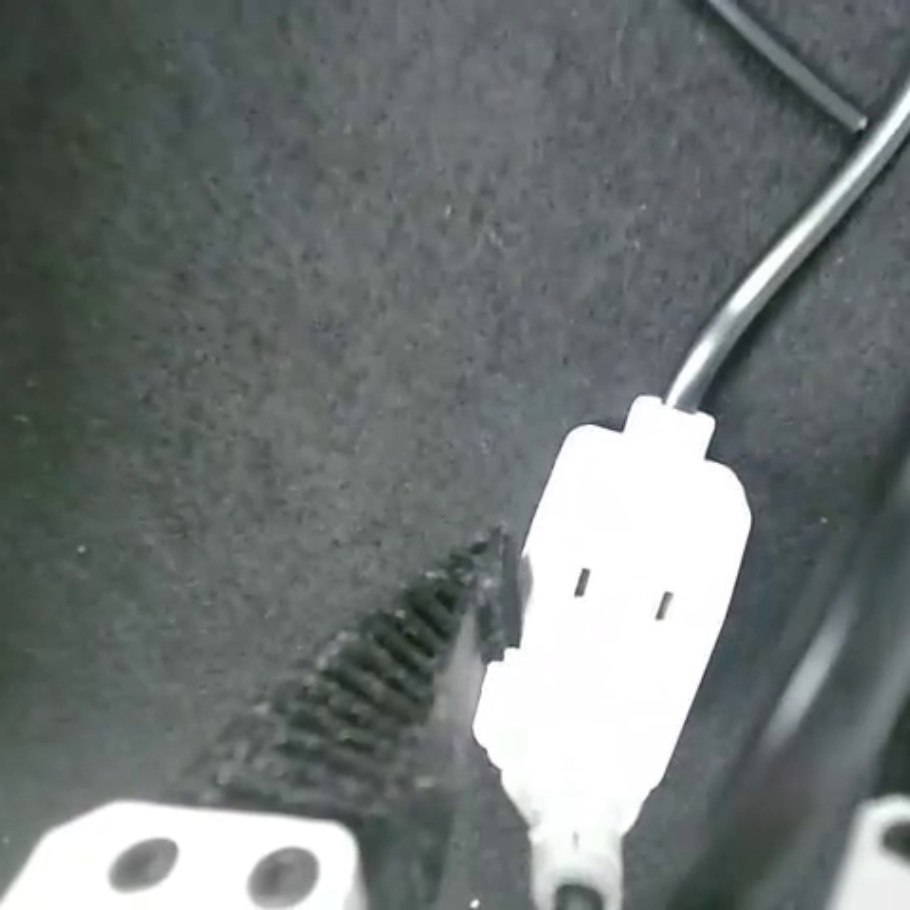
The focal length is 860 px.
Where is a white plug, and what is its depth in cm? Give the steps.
Pixel: (637, 531)
Endpoints: (523, 631), (699, 683)
Size in pixels = √((699 − 523)² + (683 − 631)²) = 184 px
Actual size ≈ 2.6 cm
Depth = focal length × actual size / size in pixels = 860 × 2.6 / 184 = 12.2 cm
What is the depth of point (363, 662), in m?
0.10
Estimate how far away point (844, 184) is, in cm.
12.0
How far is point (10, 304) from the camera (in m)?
0.13
